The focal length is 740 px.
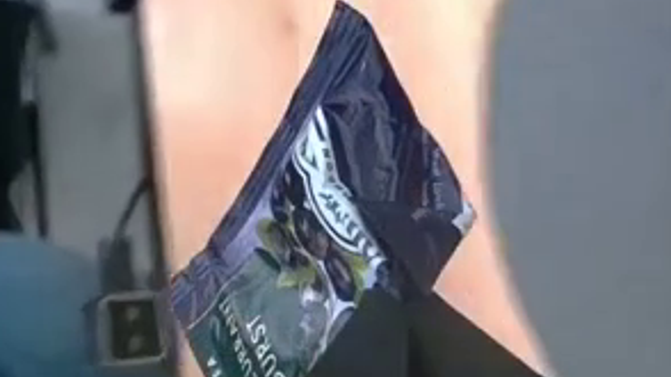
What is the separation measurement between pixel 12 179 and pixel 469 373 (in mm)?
2571

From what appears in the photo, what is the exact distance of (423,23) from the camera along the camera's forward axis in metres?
0.366

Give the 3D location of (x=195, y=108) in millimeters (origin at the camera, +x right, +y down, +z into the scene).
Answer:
(-93, -53, 490)

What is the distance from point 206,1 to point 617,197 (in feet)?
1.006

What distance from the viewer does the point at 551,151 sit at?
314 millimetres

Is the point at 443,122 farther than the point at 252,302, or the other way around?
the point at 443,122

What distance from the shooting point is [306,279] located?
0.120 meters

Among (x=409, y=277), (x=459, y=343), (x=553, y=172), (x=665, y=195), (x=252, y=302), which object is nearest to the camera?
(x=459, y=343)

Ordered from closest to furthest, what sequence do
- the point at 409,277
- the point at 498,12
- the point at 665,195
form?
the point at 409,277 → the point at 665,195 → the point at 498,12

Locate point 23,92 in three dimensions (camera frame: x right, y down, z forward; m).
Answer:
(-1.052, -0.323, 2.483)

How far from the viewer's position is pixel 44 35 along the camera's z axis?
2.479 meters

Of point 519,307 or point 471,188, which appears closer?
point 519,307

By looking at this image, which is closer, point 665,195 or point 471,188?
point 665,195

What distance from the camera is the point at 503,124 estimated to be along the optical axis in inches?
13.01

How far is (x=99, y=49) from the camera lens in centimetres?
221.1

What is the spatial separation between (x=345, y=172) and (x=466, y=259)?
0.233m

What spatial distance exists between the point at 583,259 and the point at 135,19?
1.267 ft

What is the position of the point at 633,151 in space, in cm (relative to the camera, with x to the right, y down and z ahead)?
(11.7, -1.4, 29.0)

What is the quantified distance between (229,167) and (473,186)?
17.8cm

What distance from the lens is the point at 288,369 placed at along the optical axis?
121 millimetres

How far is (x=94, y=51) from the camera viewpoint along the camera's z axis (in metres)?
2.221

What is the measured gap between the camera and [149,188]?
1.706 feet

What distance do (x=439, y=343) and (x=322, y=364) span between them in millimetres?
15
